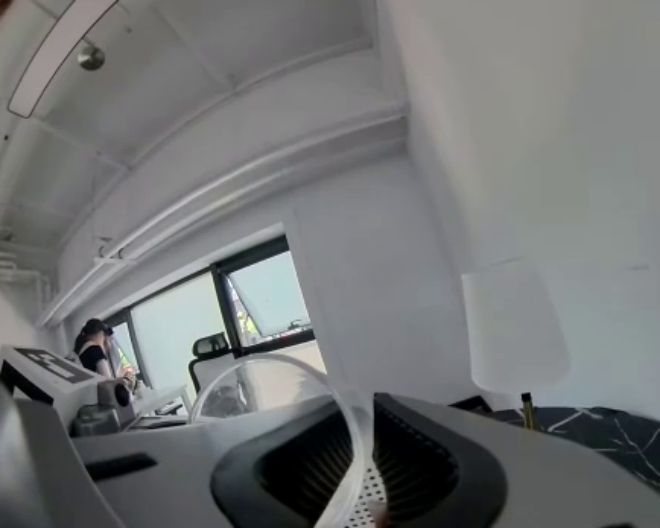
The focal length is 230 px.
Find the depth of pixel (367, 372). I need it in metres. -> about 1.52 m
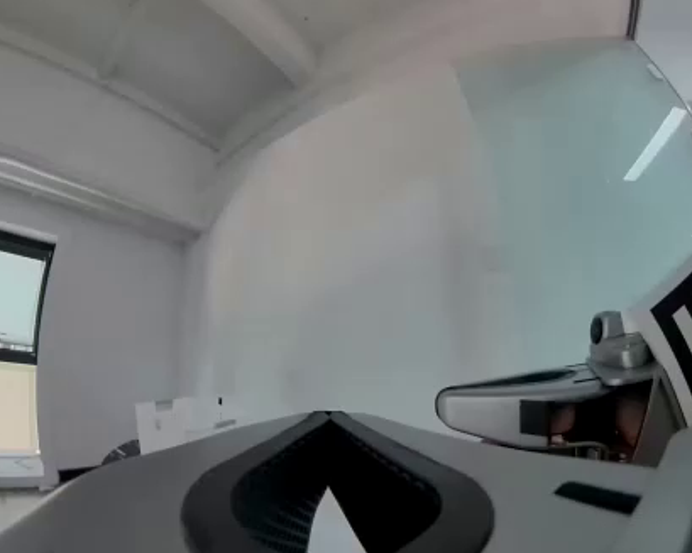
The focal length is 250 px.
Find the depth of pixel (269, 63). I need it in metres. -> about 1.76 m
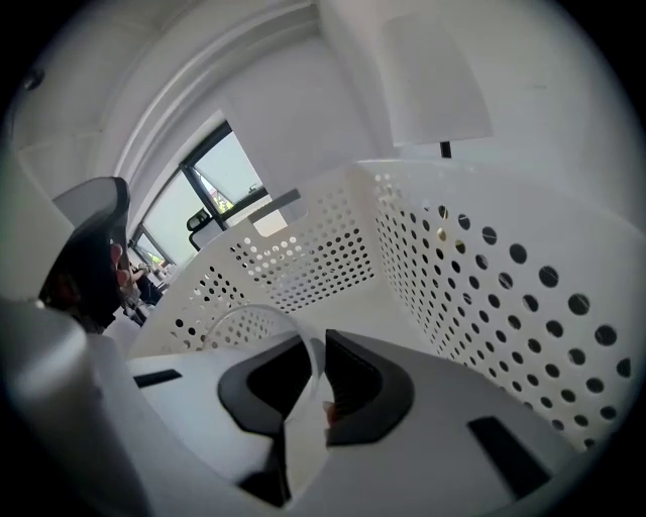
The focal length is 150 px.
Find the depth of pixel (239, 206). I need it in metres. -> about 1.68 m
